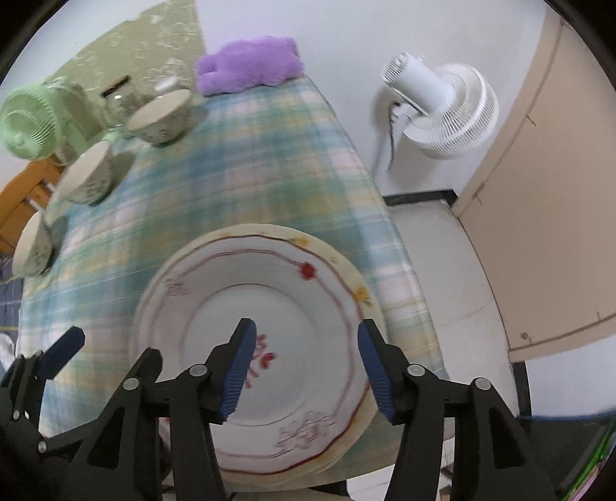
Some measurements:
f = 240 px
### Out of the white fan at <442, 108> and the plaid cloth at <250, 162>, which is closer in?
The plaid cloth.

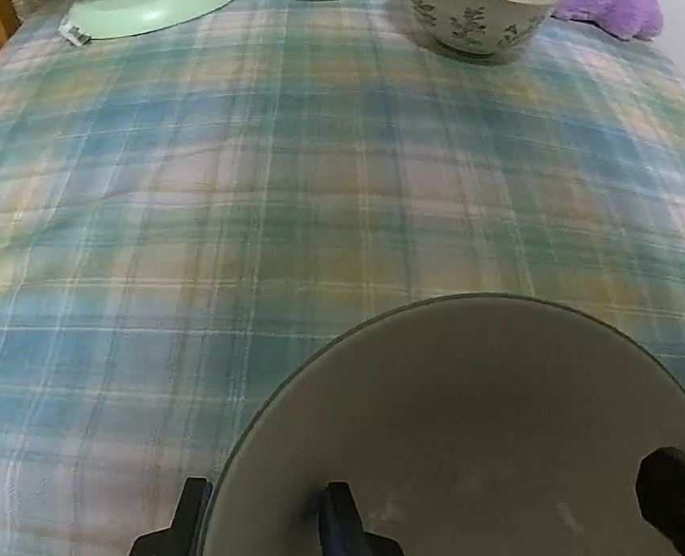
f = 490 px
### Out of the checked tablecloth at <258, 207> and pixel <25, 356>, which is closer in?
Pixel <25, 356>.

